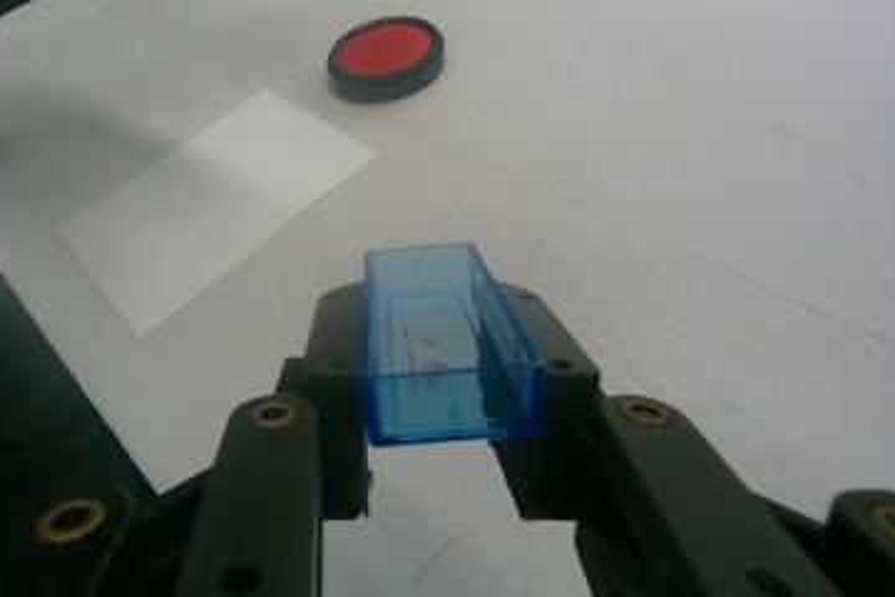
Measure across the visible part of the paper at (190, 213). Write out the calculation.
True size ≈ 14.5 cm
Opposite edges: (100, 283), (315, 118)
Size in the image = √((315 - 100)² + (283 - 118)²) = 271 px
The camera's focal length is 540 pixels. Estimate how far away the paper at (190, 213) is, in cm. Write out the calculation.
Depth = focal length × true size / size in the image = 540 × 14.5 / 271 = 28.9 cm
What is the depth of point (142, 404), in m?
0.219
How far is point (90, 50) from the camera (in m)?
0.418
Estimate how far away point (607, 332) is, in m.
0.196
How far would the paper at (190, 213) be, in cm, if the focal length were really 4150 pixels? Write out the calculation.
Depth = focal length × true size / size in the image = 4150 × 14.5 / 271 = 222.0 cm
